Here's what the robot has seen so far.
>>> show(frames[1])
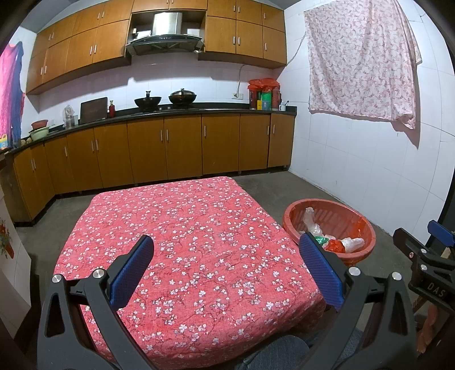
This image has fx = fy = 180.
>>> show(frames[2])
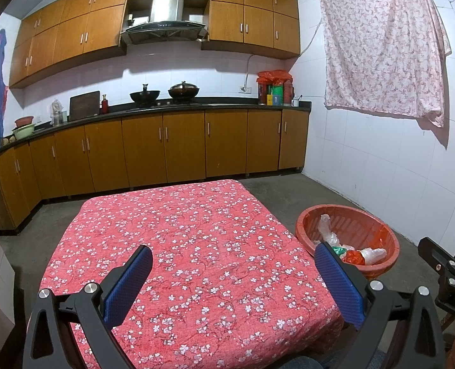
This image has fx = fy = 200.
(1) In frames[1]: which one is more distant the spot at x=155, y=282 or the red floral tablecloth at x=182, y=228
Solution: The red floral tablecloth at x=182, y=228
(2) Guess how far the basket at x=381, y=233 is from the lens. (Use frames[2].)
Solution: Approx. 0.39 meters
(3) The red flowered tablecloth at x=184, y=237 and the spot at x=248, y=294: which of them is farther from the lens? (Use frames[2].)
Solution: The red flowered tablecloth at x=184, y=237
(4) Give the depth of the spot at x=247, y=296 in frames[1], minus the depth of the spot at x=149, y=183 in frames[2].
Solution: -1.50 meters
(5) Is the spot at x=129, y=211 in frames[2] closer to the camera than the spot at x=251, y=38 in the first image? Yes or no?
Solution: Yes
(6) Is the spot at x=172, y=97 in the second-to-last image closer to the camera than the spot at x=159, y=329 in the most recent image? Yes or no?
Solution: No
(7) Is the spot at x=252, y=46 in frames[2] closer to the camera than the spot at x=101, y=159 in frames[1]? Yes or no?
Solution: No
